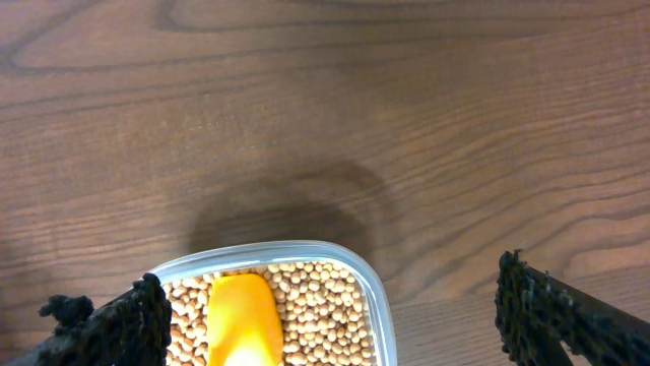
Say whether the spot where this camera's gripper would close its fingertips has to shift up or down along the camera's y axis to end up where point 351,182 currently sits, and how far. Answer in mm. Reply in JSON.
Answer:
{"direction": "up", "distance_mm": 34}

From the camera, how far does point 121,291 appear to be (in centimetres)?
25.9

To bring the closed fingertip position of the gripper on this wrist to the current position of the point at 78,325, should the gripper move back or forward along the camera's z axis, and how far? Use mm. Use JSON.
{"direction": "back", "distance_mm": 25}

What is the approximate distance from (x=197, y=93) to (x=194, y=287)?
148mm

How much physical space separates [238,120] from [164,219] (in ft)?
0.319

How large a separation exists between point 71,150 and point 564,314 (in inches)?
12.59

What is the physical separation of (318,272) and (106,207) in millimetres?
180

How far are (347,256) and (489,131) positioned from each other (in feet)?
0.514

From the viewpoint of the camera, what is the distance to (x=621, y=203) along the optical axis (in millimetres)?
253

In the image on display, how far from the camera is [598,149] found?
0.834 feet

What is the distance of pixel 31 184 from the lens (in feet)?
0.854

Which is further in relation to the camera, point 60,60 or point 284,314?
point 60,60

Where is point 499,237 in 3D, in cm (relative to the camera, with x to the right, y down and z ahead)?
(13.8, 4.4, 25.4)

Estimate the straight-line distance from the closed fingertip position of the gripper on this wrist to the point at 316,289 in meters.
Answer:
0.118

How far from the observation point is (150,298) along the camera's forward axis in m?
0.088

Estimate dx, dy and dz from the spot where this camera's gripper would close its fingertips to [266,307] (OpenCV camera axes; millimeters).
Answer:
(-32, 39, 98)

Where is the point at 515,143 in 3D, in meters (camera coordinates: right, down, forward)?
(0.151, -0.029, 0.255)

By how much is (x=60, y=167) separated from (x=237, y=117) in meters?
0.147

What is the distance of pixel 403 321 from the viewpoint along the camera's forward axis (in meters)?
0.255

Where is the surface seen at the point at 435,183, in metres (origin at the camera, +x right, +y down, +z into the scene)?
(0.088, 0.002, 0.256)

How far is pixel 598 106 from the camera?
0.255 m

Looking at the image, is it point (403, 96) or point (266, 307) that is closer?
point (266, 307)

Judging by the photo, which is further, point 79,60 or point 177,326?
point 79,60

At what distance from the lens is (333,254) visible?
189 mm

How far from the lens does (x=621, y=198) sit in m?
0.253
